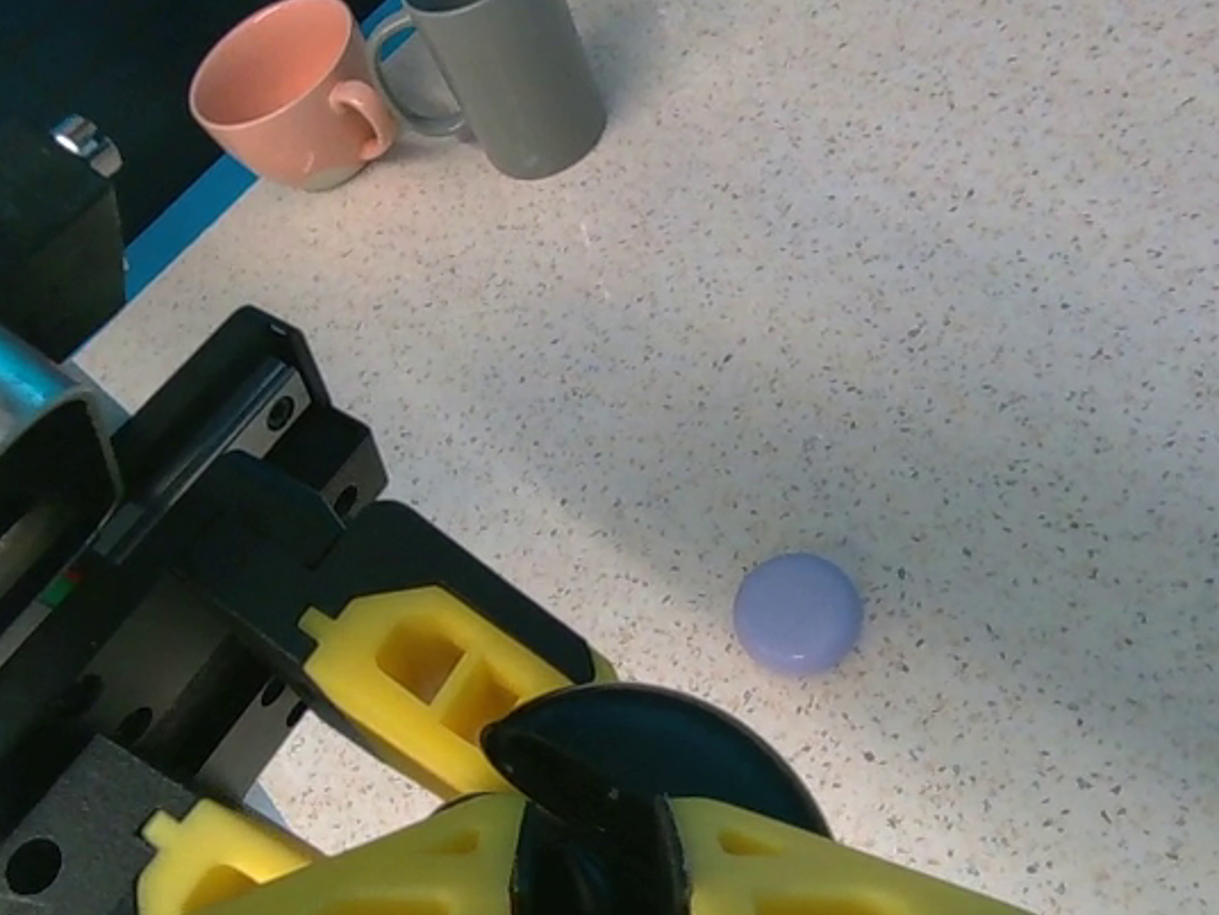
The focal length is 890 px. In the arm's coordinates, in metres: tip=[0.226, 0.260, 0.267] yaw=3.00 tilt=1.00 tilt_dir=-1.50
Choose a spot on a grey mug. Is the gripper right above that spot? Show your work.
Grey mug: pixel (487, 12)
Going straight down, the gripper lands at: (598, 840)
Offset right in the image ≈ -0.098 m
Offset up in the image ≈ 0.413 m
Image right, in the arm's axes = (cos(yaw), sin(yaw)) = (cos(3.00), sin(3.00)) = (-0.990, 0.141)
Image up, in the arm's axes = (-sin(yaw), cos(yaw)) = (-0.141, -0.990)
Move = offset right * image right + offset up * image up = -0.098 * (-0.990, 0.141) + 0.413 * (-0.141, -0.990) = (0.039, -0.423) m
Goal = tip + move = (0.226, 0.260) + (0.039, -0.423) = (0.265, -0.163) m
Distance to move = sqrt(0.039^2 + (-0.423)^2) = 0.425 m
Lined up (within 0.02 m)? 0.425 >= 0.02, so no
